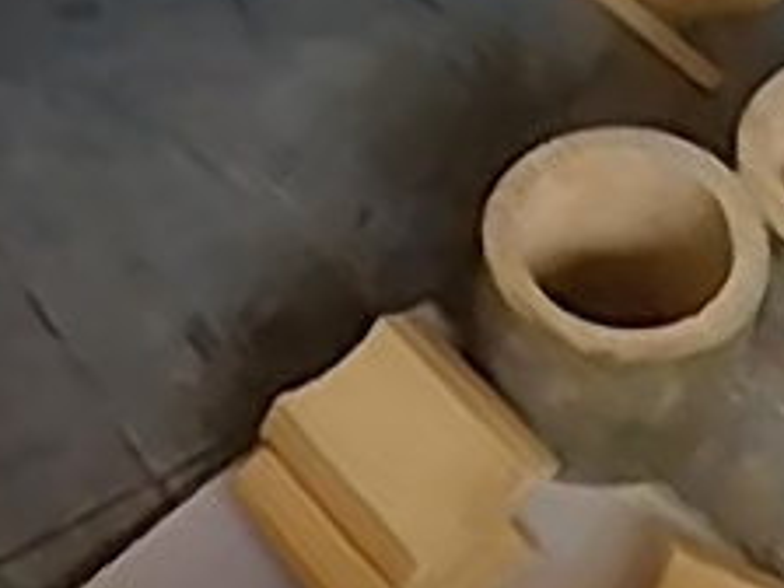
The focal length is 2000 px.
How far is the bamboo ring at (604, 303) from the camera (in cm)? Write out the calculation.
Edges: (612, 124), (612, 480)
Physical size ≈ 11.6 cm
Apparent size = 480 - 124 = 356 px
Distance from the camera = focal length * physical size / apparent size = 2000 * 11.6 / 356 = 65.2 cm
